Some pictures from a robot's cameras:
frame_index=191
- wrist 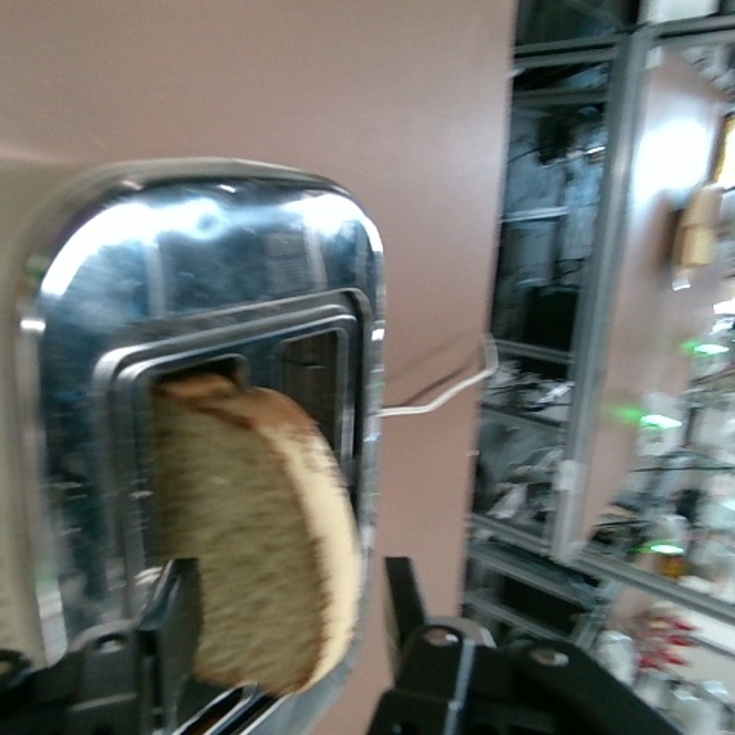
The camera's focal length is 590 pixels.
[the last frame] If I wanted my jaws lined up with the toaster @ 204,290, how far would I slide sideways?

left: 25 mm

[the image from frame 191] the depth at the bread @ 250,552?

173 mm

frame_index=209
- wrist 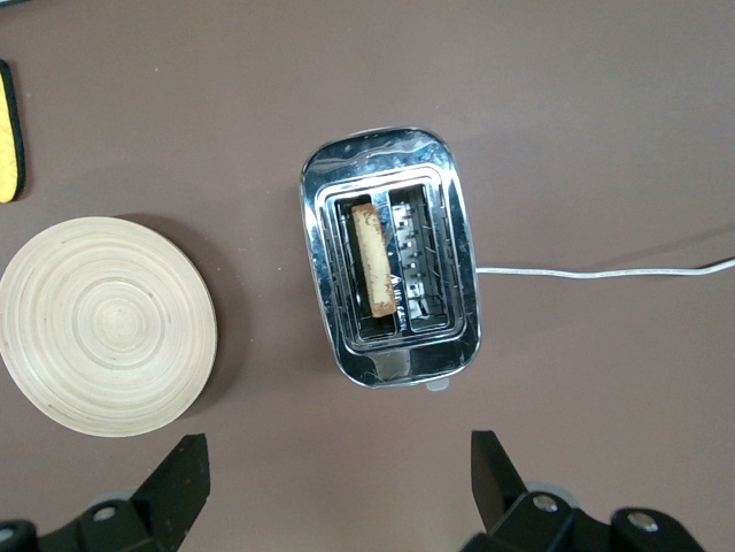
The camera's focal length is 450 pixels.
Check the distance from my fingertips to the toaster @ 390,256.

285 mm

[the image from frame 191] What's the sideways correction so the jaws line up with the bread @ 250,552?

left: 13 mm

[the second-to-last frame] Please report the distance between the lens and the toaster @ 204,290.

167 mm

